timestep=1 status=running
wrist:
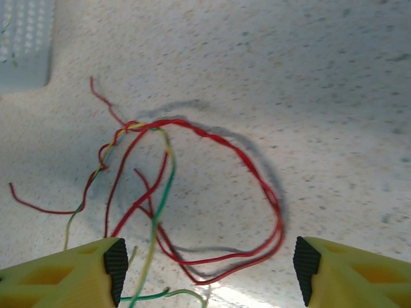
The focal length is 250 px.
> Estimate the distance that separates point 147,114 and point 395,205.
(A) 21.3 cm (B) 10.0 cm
A
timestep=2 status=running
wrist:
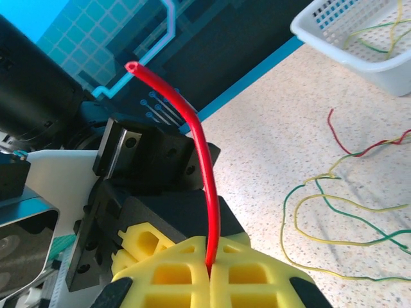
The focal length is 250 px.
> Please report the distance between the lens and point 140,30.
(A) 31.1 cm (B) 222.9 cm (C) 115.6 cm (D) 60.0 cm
D
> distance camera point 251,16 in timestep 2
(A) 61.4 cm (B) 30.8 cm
A
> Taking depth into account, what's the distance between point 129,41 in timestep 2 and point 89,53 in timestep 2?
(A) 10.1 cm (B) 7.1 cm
A
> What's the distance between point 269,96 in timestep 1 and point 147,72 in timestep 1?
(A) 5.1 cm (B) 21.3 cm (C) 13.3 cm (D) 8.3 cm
C
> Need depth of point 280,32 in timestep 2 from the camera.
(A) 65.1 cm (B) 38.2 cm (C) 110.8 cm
A
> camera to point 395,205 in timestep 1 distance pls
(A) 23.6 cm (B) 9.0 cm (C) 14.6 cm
C
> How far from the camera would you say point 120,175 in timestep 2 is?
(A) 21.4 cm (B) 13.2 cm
B
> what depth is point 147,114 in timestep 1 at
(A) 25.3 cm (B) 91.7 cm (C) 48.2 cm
A
